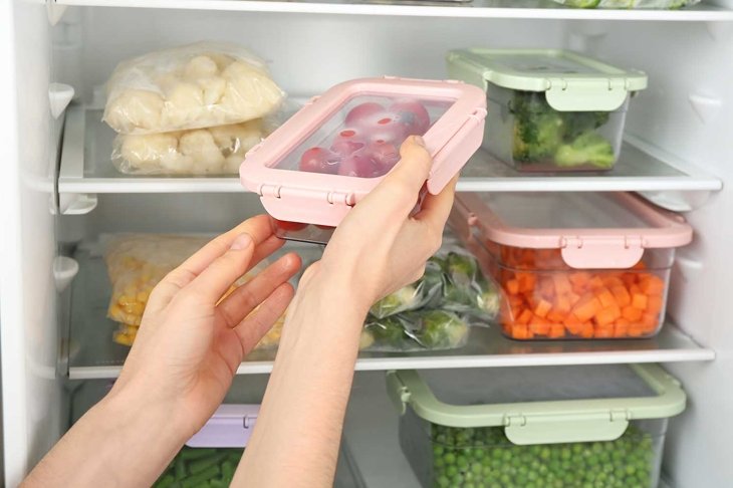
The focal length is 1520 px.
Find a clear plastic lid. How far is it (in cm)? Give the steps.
Pixel: (576, 225)
Edges: (456, 209), (691, 237)
Span in the image = √((691 − 456)² + (237 − 209)²) = 237 px
Real span ≈ 19.0 cm
Distance = focal length × real span / span in the image = 1520 × 19.0 / 237 = 121.9 cm
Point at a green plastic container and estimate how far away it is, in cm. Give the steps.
Pixel: (548, 106)
Edges: (448, 72), (623, 129)
Span in the image = √((623 − 448)² + (129 − 72)²) = 184 px
Real span ≈ 14.0 cm
Distance = focal length × real span / span in the image = 1520 × 14.0 / 184 = 115.7 cm
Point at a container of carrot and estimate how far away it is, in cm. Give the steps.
Pixel: (573, 261)
Edges: (451, 223), (668, 281)
Span in the image = √((668 − 451)² + (281 − 223)²) = 225 px
Real span ≈ 17.6 cm
Distance = focal length × real span / span in the image = 1520 × 17.6 / 225 = 118.9 cm
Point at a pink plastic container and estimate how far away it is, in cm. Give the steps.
Pixel: (361, 144)
Edges: (245, 186), (484, 99)
Span in the image = √((484 − 245)² + (186 − 99)²) = 254 px
Real span ≈ 16.0 cm
Distance = focal length × real span / span in the image = 1520 × 16.0 / 254 = 95.7 cm
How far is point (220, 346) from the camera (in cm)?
96.2
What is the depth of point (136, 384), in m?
0.917
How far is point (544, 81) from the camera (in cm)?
112.7
